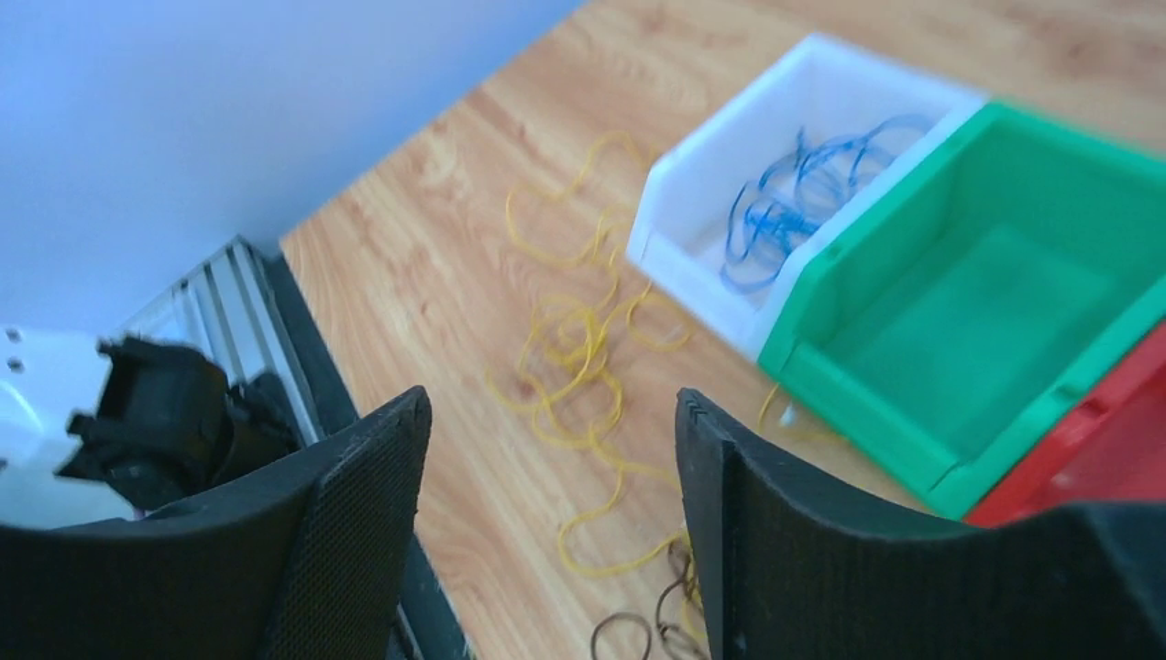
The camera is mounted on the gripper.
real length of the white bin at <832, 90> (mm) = 189
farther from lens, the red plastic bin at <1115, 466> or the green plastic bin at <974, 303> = green plastic bin
